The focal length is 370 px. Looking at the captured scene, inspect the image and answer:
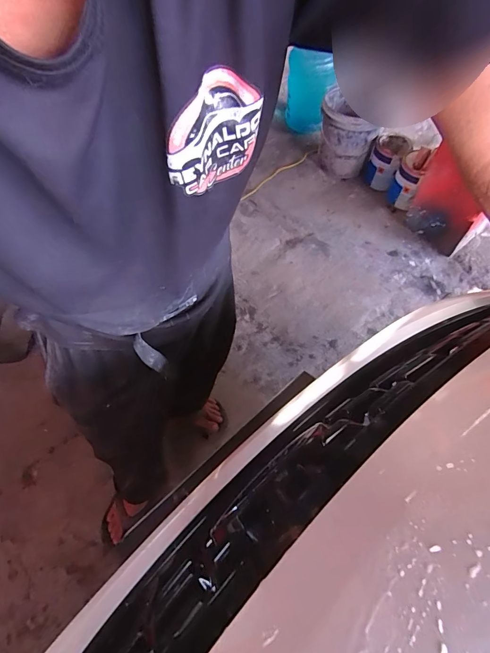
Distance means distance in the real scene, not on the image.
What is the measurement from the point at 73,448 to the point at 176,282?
104.6 centimetres

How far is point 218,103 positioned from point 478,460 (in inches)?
12.94

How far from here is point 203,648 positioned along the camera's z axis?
0.914 ft

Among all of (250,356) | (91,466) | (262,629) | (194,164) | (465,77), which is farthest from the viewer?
(250,356)

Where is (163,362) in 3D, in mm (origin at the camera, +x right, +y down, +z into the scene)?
(-118, 52, 541)

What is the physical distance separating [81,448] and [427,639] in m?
1.170

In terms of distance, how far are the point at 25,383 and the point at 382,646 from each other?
4.481ft

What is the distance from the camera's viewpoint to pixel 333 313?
143.5cm

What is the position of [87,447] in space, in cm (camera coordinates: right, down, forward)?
(-50.5, 38.9, 120.1)

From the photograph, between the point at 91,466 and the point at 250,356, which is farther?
the point at 250,356

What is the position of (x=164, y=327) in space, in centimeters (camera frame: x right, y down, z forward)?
(-12.1, 0.2, 56.5)

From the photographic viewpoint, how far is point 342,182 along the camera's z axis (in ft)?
5.821

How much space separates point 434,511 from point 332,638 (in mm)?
114

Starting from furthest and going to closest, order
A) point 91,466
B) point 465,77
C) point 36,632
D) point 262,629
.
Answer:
point 91,466, point 36,632, point 262,629, point 465,77

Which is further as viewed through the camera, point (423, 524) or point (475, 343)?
point (475, 343)

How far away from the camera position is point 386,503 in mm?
301

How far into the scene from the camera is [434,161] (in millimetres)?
1420

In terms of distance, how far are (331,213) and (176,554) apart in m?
1.532

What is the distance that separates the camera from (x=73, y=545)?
1.053m

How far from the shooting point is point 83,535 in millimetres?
1072

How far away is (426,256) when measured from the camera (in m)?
1.567

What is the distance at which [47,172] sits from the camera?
7.74 inches

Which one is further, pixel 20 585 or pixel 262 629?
pixel 20 585
